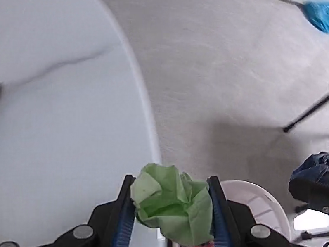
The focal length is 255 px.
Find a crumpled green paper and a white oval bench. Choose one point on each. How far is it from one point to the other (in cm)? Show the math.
Crumpled green paper: at (173, 205), depth: about 10.7 cm
White oval bench: at (18, 54), depth: about 29.5 cm
Gap across the image: about 24.8 cm
Depth gap = 29.5 - 10.7 = 18.8 cm
Straight-line distance = sqrt(gap across the image^2 + depth gap^2) = sqrt(24.8^2 + 18.8^2) = 31.1 cm
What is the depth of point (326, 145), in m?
1.242
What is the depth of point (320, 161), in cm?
16.3
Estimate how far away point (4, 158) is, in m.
0.230
